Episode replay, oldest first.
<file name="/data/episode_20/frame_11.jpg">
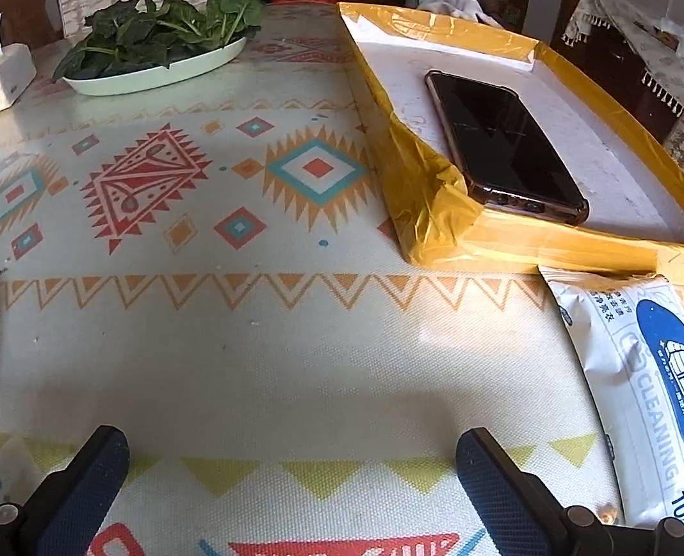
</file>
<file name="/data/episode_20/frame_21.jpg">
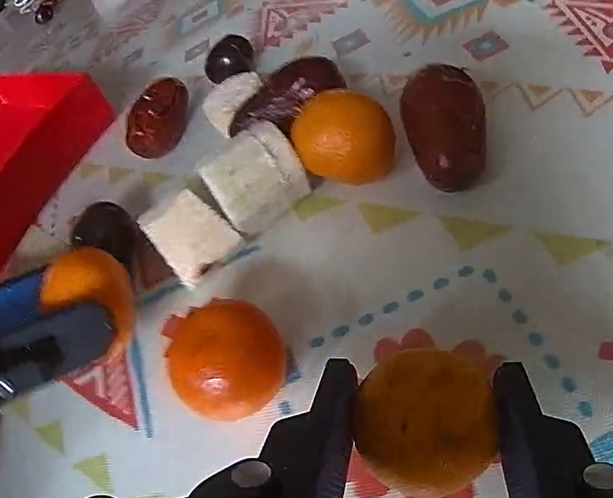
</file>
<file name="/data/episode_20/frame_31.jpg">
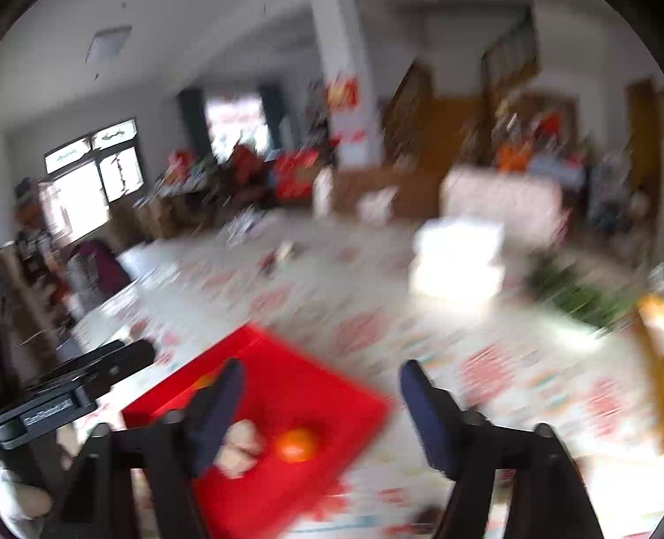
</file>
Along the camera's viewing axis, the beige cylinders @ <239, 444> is 0.20 m out.
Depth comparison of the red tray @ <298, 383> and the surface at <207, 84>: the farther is the surface at <207, 84>.
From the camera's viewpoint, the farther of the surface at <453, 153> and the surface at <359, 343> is the surface at <453, 153>.
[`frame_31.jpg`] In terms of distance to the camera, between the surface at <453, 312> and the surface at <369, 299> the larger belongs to the surface at <369, 299>.
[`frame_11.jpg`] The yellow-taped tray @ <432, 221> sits 0.13 m from the camera.
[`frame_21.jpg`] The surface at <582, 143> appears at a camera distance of 0.16 m.
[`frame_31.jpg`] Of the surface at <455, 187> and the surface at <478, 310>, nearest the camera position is the surface at <478, 310>.
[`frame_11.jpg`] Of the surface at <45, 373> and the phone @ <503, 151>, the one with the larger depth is the phone @ <503, 151>.
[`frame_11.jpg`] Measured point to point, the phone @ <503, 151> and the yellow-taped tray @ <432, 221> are 0.11 m apart.
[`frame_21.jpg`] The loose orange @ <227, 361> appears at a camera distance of 0.14 m.
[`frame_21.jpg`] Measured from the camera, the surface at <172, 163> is 0.25 m away.
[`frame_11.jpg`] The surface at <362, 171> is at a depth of 0.20 m.
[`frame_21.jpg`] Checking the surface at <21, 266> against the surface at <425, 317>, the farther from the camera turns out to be the surface at <21, 266>.
